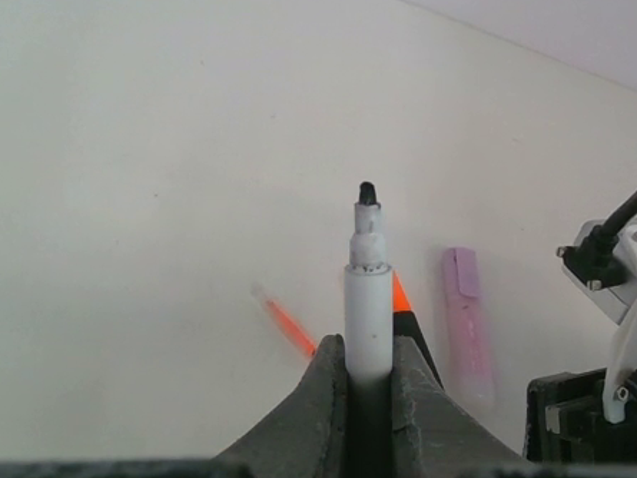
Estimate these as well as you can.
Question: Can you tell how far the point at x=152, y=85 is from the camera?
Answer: Approximately 465 millimeters.

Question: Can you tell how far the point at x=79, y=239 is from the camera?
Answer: Approximately 362 millimeters.

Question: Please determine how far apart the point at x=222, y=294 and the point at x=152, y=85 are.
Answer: Approximately 188 millimeters.

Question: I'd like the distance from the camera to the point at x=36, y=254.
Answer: Approximately 348 millimeters.

